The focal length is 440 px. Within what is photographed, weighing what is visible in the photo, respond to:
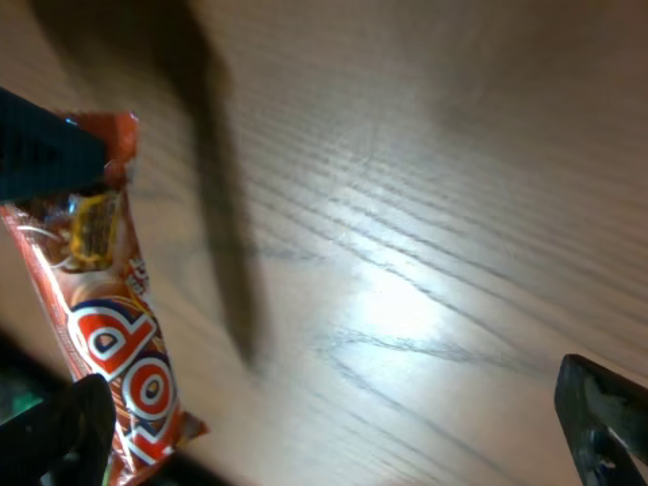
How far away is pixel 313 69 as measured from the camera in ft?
0.539

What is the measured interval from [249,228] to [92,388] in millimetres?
126

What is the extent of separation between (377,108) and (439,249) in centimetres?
5.9

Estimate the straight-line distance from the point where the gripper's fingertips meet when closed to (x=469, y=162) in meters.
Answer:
0.100

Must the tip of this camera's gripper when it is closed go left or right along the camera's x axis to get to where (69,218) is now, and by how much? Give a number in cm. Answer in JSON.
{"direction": "left", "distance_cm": 9.1}

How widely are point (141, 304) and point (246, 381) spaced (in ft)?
0.330

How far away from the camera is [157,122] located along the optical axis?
206mm

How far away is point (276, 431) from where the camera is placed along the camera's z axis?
0.260 m

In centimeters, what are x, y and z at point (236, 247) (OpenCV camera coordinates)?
(-4.3, 0.2, 21.6)

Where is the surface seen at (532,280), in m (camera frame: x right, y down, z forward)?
(0.077, 0.014, 0.160)

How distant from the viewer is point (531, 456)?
19.0 cm

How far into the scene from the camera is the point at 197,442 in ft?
0.995

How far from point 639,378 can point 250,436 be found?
211 millimetres

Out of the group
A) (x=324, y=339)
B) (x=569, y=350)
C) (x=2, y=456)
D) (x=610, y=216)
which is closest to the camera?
(x=2, y=456)

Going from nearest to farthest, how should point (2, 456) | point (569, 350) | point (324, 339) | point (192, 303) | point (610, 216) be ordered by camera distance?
point (2, 456)
point (610, 216)
point (569, 350)
point (324, 339)
point (192, 303)

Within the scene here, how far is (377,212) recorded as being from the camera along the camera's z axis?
17.6cm

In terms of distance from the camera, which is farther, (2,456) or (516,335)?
(516,335)

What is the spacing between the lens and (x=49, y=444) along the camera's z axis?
0.245ft

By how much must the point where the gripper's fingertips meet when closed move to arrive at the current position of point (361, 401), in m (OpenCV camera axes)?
(0.019, 0.046, 0.126)

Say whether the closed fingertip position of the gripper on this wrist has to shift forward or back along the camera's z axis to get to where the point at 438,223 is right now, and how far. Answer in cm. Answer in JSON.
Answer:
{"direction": "forward", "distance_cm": 7.2}

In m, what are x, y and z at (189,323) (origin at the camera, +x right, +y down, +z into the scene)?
(-0.078, 0.047, 0.255)

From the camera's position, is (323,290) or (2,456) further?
(323,290)

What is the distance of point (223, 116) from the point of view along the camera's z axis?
190 mm

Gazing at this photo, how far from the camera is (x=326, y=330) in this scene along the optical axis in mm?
212

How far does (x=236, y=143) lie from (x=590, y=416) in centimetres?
16.2

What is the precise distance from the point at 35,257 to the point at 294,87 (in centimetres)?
11.5

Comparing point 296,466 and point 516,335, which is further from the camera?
point 296,466
